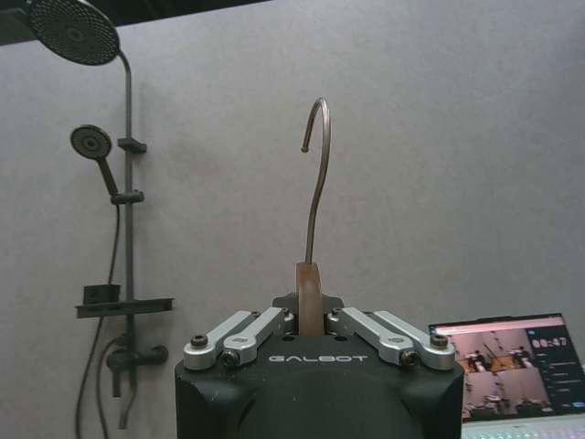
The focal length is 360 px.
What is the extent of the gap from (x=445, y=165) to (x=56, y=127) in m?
1.42

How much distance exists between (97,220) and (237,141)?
57.4 centimetres

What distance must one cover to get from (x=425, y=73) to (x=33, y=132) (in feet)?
4.79

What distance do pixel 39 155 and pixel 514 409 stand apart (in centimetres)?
170.2

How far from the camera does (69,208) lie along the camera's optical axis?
4.233 ft

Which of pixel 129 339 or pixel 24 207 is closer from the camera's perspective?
pixel 129 339

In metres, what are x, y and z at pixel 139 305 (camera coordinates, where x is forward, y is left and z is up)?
(1.081, 0.452, -0.254)

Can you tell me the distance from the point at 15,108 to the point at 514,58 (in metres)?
1.83

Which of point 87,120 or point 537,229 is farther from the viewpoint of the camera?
point 87,120

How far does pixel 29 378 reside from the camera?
1.21 meters

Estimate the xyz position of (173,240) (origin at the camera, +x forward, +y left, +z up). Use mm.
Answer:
(1224, 394, -67)

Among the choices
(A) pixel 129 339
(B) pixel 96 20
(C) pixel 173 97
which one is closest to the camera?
(B) pixel 96 20

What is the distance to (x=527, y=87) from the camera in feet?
3.82

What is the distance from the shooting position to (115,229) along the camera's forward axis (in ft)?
4.12

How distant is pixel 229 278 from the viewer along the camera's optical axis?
1180 mm

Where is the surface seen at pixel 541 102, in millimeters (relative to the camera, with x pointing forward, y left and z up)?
(1151, -821, 384)

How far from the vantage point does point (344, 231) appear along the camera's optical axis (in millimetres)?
1161

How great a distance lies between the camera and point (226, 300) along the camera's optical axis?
46.08 inches

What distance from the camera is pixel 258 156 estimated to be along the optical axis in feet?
4.05

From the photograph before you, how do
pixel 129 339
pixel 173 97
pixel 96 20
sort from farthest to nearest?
1. pixel 173 97
2. pixel 129 339
3. pixel 96 20

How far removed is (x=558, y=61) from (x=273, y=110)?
3.113 ft

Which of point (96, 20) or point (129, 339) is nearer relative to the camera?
point (96, 20)

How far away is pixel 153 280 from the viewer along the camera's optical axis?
1210mm
